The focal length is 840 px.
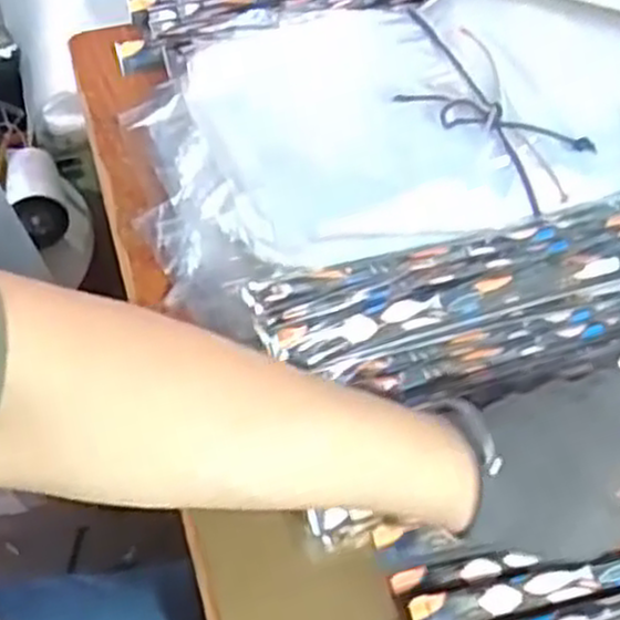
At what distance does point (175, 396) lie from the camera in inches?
11.65

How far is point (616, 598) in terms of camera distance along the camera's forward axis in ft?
1.401

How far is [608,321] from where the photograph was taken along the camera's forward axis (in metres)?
0.480

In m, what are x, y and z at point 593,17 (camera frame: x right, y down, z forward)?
(0.189, -0.196, 0.553)

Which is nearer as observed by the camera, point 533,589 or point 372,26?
point 533,589

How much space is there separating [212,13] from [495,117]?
0.223 meters

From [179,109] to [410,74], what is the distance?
160mm

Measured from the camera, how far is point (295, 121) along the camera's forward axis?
0.528 m

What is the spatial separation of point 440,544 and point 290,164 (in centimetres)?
24.3

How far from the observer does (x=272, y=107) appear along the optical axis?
53.2cm

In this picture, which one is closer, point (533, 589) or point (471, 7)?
point (533, 589)

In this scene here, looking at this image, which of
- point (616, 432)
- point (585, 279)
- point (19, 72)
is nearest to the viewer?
point (616, 432)

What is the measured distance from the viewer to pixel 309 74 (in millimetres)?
532

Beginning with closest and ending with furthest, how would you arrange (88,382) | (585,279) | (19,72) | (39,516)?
(88,382)
(585,279)
(39,516)
(19,72)

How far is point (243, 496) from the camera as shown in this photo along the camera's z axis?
1.093 feet

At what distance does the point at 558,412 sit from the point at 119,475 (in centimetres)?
21.5

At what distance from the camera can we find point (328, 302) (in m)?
0.449

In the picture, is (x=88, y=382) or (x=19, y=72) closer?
(x=88, y=382)

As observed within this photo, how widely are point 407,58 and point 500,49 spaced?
0.078 metres

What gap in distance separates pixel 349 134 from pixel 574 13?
7.01 inches

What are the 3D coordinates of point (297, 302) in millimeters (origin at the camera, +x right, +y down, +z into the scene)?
(-7, -4, 448)

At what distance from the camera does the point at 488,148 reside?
518 millimetres

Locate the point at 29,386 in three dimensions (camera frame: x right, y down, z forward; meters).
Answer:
(-0.091, 0.025, 0.273)
